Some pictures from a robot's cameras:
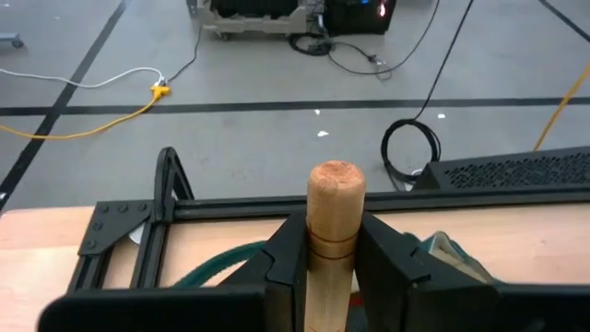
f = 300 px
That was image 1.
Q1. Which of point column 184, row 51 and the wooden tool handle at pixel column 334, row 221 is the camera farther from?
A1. point column 184, row 51

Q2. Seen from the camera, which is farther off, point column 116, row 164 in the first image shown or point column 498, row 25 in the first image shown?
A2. point column 498, row 25 in the first image shown

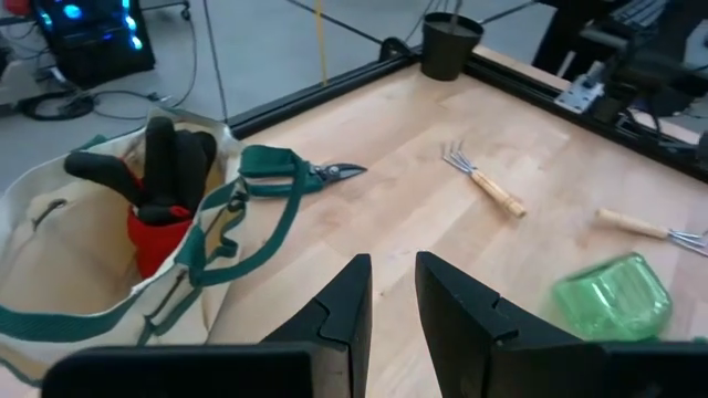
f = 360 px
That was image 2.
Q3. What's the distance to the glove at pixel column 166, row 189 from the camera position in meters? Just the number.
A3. 0.28

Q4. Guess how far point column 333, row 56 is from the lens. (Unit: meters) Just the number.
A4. 2.79

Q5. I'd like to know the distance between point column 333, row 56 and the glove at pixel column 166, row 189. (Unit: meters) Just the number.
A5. 2.75

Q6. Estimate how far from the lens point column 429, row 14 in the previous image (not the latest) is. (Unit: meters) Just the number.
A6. 2.54

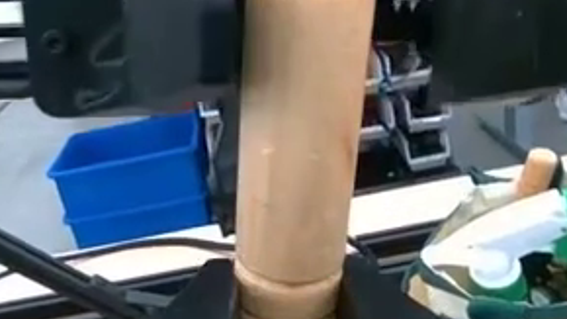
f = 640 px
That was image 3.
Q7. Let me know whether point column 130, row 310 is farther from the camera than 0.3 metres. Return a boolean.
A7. True

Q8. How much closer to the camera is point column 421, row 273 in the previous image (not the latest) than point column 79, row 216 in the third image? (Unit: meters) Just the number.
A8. 2.19

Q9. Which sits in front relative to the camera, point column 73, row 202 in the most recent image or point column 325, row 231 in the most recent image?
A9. point column 325, row 231 in the most recent image

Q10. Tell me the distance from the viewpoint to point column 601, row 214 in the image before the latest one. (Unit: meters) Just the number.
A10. 0.47

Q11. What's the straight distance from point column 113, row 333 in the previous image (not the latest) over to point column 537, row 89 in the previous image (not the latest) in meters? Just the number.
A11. 0.79

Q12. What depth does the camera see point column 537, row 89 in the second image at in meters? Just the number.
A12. 0.72

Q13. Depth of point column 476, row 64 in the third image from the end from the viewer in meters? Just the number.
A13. 2.13

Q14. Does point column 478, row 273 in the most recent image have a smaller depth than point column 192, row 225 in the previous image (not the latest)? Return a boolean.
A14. False

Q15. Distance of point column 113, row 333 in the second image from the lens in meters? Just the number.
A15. 0.19

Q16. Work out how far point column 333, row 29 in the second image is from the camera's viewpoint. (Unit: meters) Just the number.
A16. 3.18

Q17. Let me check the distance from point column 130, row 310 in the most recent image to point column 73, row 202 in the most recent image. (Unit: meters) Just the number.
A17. 1.81

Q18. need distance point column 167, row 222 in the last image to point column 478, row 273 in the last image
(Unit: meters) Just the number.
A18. 2.03

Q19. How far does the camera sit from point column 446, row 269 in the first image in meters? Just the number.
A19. 0.06

